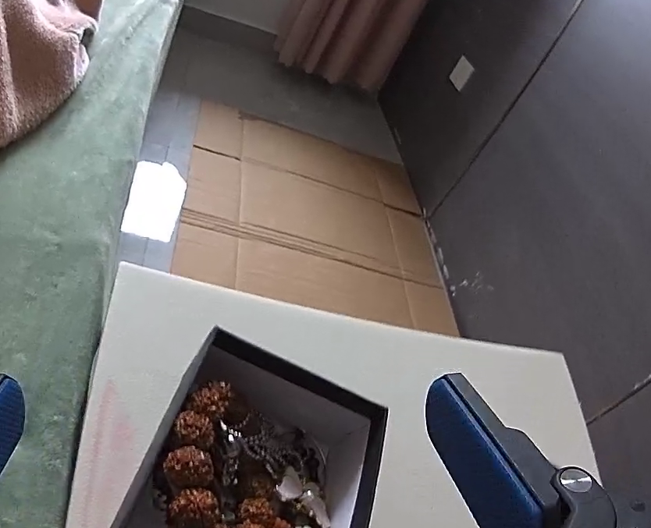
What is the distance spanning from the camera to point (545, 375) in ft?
1.419

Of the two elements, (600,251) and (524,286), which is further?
(524,286)

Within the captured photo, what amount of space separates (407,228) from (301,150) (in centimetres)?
36.4

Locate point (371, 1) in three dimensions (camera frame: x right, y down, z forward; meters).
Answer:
(0.186, -0.840, 1.395)

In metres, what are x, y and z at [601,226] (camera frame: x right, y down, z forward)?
(0.539, -0.062, 0.817)

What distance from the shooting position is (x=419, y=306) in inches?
44.33

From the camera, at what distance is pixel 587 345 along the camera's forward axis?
794mm

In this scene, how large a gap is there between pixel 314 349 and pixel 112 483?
163mm

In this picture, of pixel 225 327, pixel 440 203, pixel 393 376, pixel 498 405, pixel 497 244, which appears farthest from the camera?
pixel 440 203

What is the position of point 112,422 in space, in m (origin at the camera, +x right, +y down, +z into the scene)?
(-0.108, 0.086, 0.226)

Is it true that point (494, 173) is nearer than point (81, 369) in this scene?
No

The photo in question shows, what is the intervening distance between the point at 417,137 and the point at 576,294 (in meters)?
0.820

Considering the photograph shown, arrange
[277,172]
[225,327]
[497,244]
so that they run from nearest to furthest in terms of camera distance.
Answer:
[225,327] < [497,244] < [277,172]

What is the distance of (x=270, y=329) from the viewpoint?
321 millimetres

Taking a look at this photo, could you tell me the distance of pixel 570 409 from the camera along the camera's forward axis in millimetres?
418

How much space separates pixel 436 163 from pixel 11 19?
1.231 metres

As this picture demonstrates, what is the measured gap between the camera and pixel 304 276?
101.7 cm

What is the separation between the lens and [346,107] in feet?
5.380

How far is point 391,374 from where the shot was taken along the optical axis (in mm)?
346

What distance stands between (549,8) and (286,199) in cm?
84.8

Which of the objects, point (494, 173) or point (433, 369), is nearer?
point (433, 369)

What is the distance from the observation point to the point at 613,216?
0.796m

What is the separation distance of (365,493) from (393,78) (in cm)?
171.7
